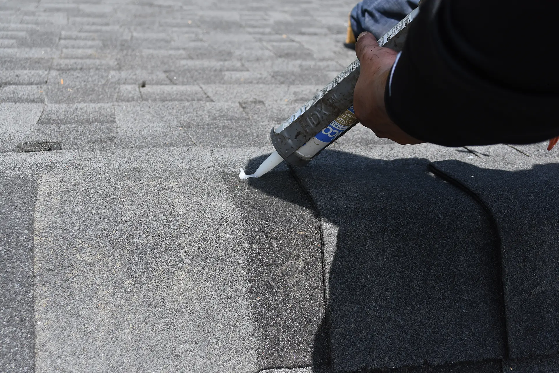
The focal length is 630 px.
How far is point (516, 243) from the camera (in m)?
0.664
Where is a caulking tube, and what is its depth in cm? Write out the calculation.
Pixel: (310, 144)
Edges: (238, 178), (356, 117)
Apparent size = √((356 - 238)² + (178 - 117)²) = 133 px
Physical size ≈ 13.7 cm
Distance = focal length · physical size / apparent size = 630 · 13.7 / 133 = 64.9 cm
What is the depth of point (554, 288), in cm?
66.3
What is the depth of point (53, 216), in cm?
62.8
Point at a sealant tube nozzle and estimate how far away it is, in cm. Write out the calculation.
Pixel: (264, 166)
Edges: (241, 179), (280, 156)
Apparent size = √((280 - 241)² + (179 - 156)²) = 45 px
Physical size ≈ 5.1 cm
Distance = focal length · physical size / apparent size = 630 · 5.1 / 45 = 71.4 cm
